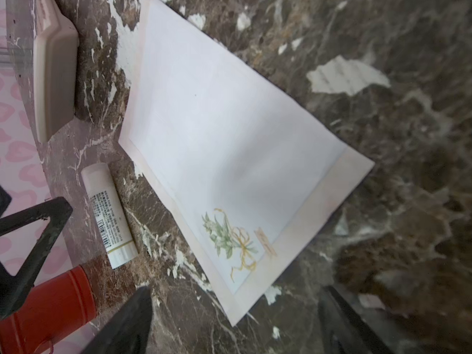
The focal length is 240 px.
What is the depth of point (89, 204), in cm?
33.2
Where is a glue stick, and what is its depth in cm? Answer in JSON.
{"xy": [110, 215], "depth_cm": 23.4}
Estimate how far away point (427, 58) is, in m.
0.072
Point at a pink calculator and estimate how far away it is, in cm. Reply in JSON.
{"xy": [55, 66], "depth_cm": 23.4}
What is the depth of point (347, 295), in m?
0.101
